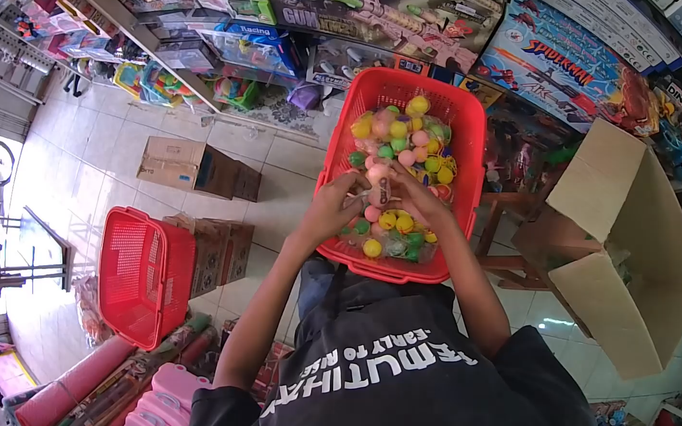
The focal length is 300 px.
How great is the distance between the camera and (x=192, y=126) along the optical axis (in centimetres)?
151.6

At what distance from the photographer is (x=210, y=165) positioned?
0.96 metres

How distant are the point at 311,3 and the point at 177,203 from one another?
55.40 inches

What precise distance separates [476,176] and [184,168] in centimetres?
88.4

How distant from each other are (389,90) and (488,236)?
2.214 ft

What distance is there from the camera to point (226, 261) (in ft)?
3.97

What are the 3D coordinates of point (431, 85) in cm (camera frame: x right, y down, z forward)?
(19.6, -27.9, 58.5)

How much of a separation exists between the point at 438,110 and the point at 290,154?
3.250ft

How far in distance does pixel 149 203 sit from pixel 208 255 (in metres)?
0.85

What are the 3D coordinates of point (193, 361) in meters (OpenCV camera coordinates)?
(-0.609, 0.608, 0.997)

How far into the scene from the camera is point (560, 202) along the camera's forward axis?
409 millimetres

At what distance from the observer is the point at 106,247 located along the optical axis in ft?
2.41

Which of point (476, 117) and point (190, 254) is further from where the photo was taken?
point (190, 254)

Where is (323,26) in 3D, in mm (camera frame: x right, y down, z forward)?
(-42, -404, 550)

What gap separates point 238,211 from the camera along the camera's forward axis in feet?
4.84

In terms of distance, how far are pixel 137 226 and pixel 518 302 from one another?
5.640ft

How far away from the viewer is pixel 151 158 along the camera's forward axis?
3.032 feet

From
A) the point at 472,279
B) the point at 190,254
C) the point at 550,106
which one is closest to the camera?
the point at 472,279

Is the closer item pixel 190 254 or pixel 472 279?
pixel 472 279

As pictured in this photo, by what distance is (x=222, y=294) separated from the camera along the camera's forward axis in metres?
1.50

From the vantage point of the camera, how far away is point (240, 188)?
1.26 m

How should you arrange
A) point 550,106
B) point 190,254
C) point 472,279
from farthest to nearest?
point 190,254
point 550,106
point 472,279
